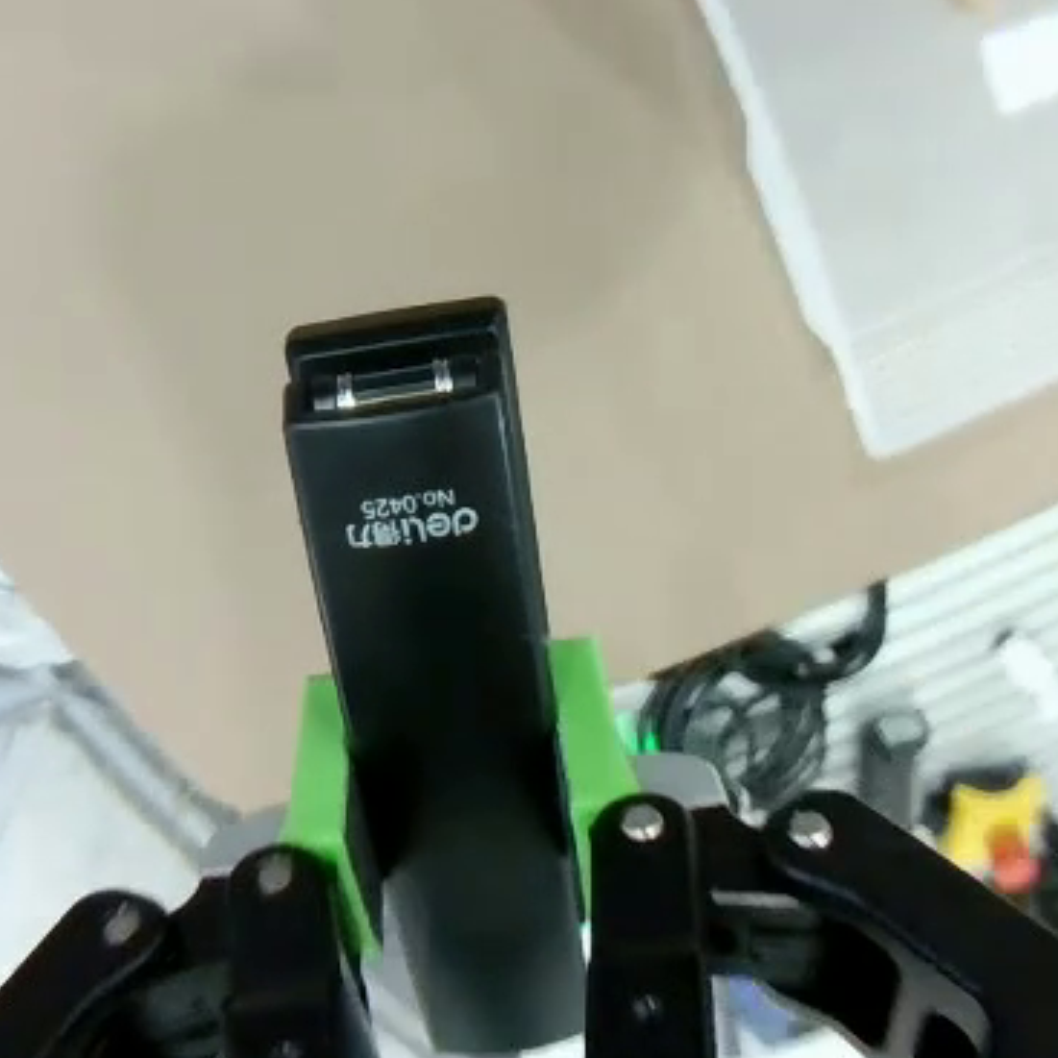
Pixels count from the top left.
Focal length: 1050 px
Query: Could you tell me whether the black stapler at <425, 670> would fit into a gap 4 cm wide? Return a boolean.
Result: true
